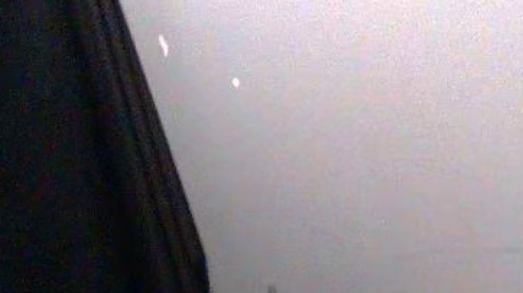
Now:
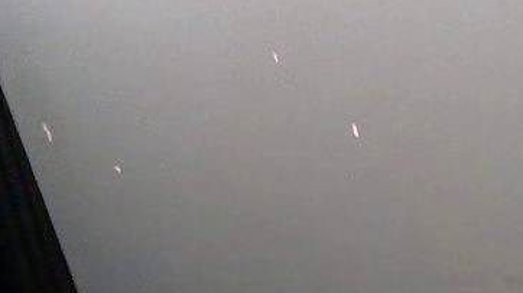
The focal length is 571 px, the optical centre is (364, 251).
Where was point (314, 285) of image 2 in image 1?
[455, 212]
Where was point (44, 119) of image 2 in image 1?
[157, 32]
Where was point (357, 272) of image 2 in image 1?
[512, 197]
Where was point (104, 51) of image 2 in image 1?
out of view
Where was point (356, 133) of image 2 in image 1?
out of view
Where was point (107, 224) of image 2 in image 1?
[222, 145]
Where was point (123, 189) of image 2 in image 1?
[239, 106]
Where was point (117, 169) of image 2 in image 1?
[233, 84]
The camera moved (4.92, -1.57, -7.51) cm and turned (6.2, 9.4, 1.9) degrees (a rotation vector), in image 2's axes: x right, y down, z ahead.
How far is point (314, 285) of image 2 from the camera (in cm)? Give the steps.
Match in image 1: (455, 212)
Lens distortion: small
Corrected for the turn = (455, 212) rotated by (-6.2, -9.4, -1.9) degrees = (360, 273)
Parallax in x = 360 - 314 = 46 px
Pixels from centre = 360 - 364 = -4 px
Depth = (focal length · move right - pixels from centre · move ahead) / parallax = (571 · 4.92 - (-4) · (-7.51)) / 46 = (2809.32 - 30.04) / 46 = 2779.28 / 46 = 60.4 cm
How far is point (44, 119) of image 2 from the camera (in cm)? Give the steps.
Match in image 1: (157, 32)
Lens distortion: small
Corrected for the turn = (157, 32) rotated by (-6.2, -9.4, -1.9) degrees = (46, 95)
Parallax in y = 95 - 119 = -24 px
Pixels from centre = 95 - 251 = -156 px
Depth = (focal length · move down - pixels from centre · move ahead) / parallax = (571 · (-1.57) - (-156) · (-7.51)) / (-24) = (-896.47 - 1171.56) / (-24) = -2068.03 / (-24) = 86.2 cm
